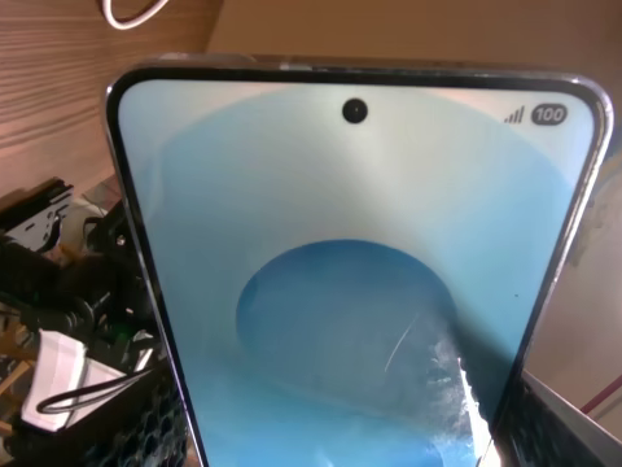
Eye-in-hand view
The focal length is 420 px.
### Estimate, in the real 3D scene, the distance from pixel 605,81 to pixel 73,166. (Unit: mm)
~912 mm.

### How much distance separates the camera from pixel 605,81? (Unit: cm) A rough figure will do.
~74 cm.

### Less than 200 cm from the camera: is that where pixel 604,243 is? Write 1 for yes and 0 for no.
0

